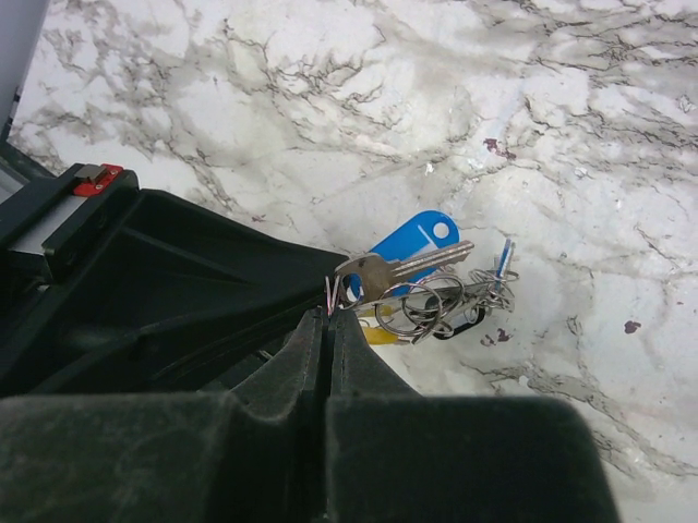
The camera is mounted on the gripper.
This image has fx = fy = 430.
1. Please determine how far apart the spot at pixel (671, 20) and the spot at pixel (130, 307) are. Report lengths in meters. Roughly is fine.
0.34
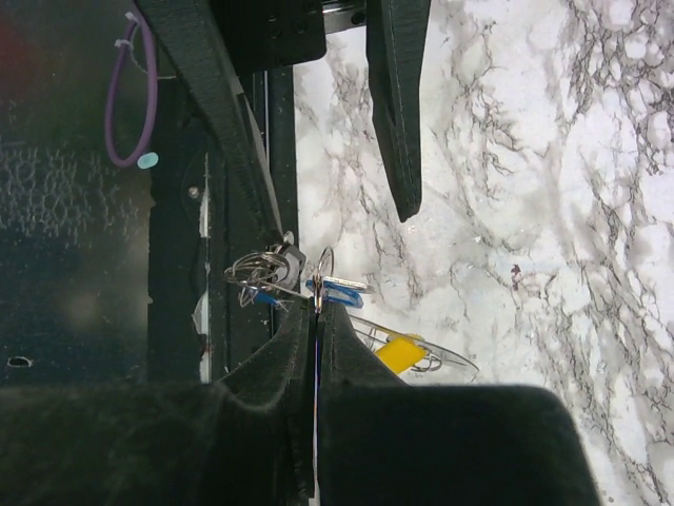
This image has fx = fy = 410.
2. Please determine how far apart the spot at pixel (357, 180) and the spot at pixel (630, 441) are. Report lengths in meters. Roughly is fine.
0.35
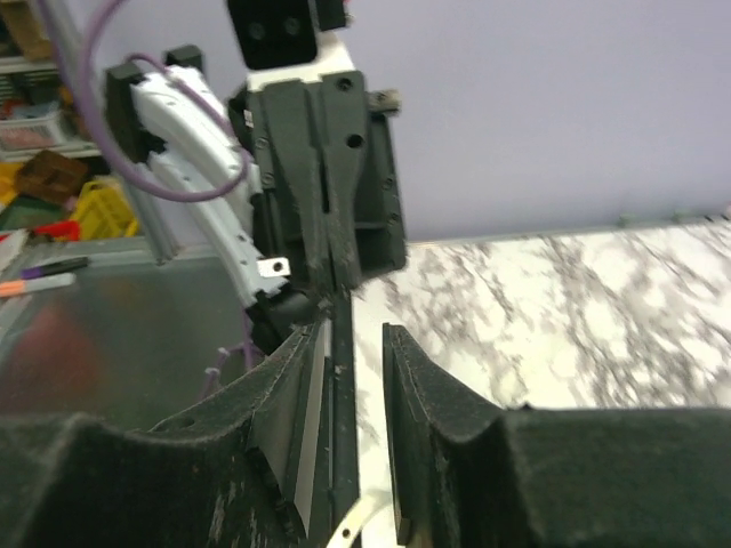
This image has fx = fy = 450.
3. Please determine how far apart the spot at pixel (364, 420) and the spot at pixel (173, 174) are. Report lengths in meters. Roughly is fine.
0.35
